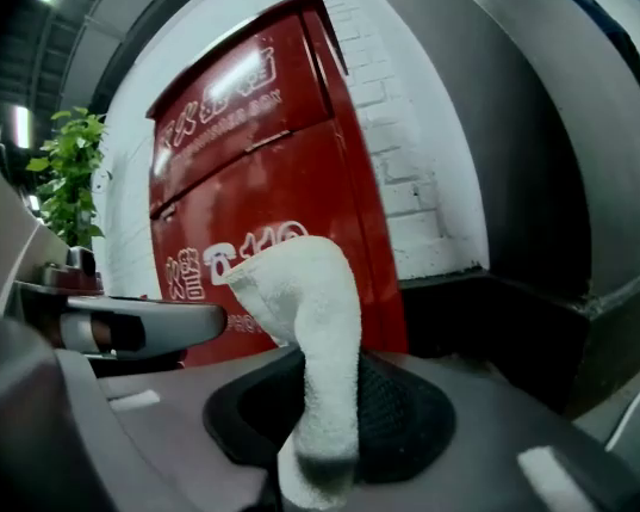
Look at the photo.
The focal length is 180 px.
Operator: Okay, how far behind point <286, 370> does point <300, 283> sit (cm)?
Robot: 2.2 cm
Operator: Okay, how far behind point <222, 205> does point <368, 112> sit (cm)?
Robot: 15.4 cm
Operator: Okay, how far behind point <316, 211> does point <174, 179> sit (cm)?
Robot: 5.8 cm
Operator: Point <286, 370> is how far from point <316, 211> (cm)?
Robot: 10.7 cm
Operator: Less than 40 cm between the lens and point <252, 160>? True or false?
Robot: true
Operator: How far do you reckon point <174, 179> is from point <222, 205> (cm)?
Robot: 10.9 cm
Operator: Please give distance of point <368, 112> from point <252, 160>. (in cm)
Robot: 32.7 cm
